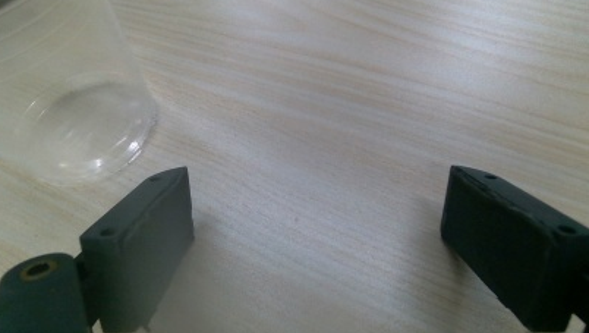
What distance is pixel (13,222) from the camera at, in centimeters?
11.8 cm.
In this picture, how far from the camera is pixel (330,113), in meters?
Depth: 0.137 m.
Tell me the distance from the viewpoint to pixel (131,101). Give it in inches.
The depth is 5.4 in.
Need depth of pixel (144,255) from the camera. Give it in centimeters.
Somewhere near 6.9 cm.
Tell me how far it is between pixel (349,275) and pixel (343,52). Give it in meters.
The distance is about 0.102 m.
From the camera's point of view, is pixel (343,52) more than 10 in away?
no
